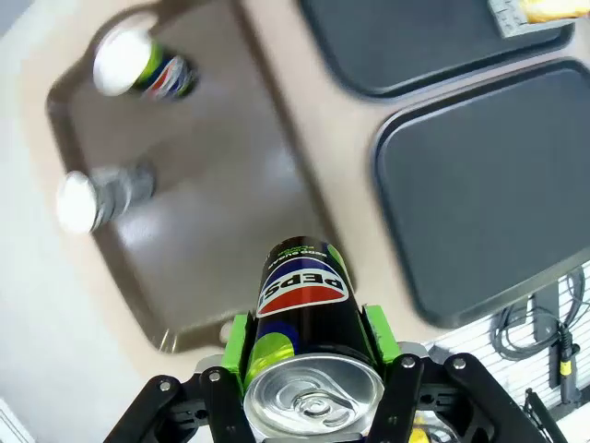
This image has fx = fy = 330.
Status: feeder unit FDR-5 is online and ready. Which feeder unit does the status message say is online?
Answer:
FDR-5
Quick one: depth of the spot at pixel x=466, y=27 (cm)? Format: JSON
Answer:
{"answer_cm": 28.2}
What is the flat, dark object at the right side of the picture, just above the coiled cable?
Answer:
A dark tray
Distance from camera to the spot at pixel x=506, y=159: does it exceed 61 centimetres? Format: JSON
Answer:
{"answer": false}
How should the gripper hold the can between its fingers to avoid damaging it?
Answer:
Gently by the sides, without crushing it
Is the camera more than 8 centimetres away from the Pepsi can @ x=303, y=291? Format: JSON
Answer:
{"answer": true}
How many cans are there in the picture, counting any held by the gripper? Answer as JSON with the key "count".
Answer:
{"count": 3}
